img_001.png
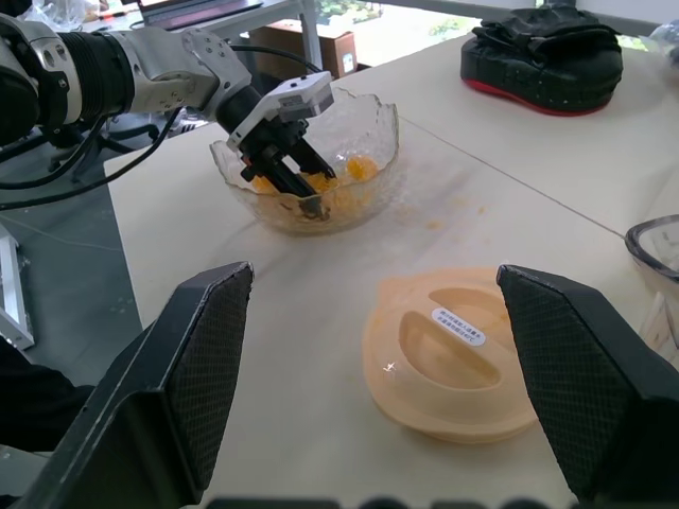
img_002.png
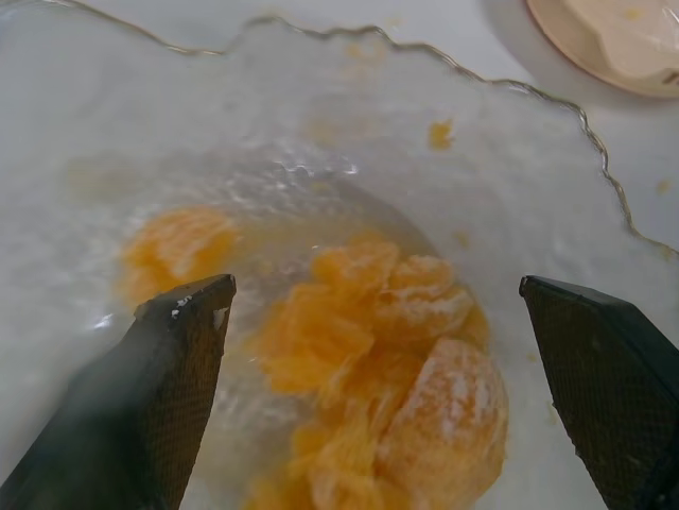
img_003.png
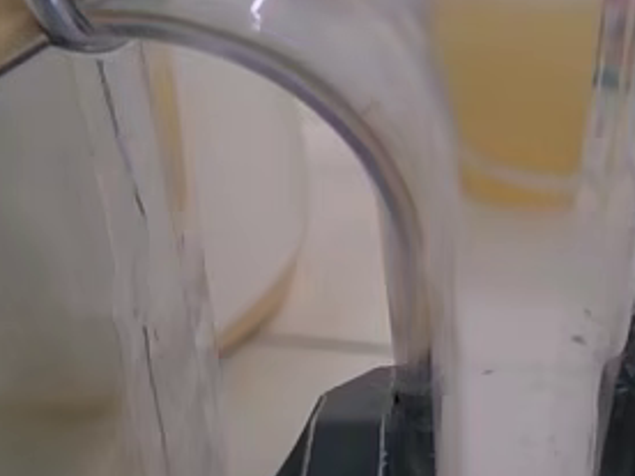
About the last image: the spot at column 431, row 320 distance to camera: 8.0 cm
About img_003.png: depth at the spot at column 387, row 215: 7.9 cm
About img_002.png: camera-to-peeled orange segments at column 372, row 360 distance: 12.8 cm
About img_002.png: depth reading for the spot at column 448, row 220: 16.8 cm
